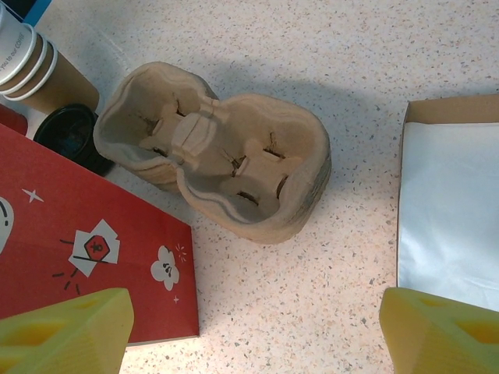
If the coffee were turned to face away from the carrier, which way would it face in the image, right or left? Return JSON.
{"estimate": "left"}

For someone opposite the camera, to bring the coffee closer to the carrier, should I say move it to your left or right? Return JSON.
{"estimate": "left"}

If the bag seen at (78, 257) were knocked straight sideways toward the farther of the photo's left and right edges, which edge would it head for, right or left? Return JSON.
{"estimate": "right"}

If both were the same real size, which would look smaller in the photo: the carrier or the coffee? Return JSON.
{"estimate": "the coffee"}

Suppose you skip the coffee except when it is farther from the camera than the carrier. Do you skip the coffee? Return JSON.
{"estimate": "no"}

